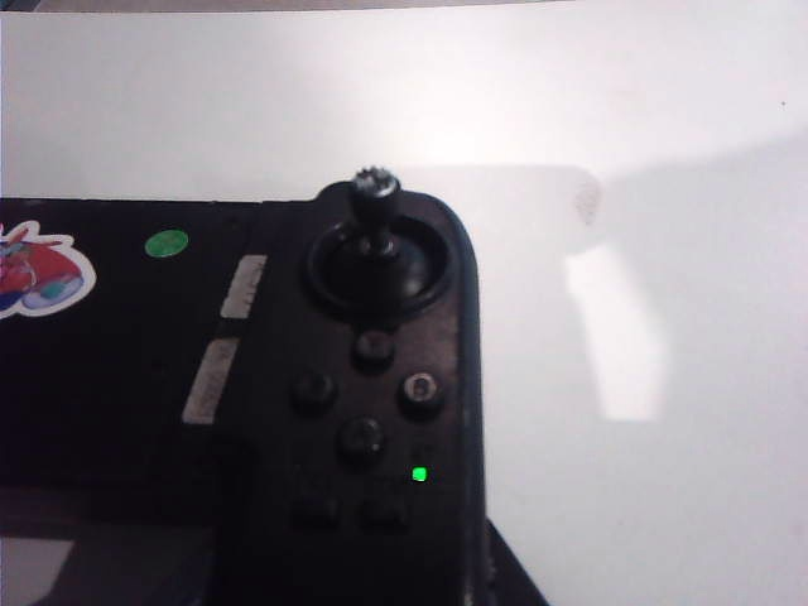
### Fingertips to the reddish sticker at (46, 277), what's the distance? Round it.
9 cm

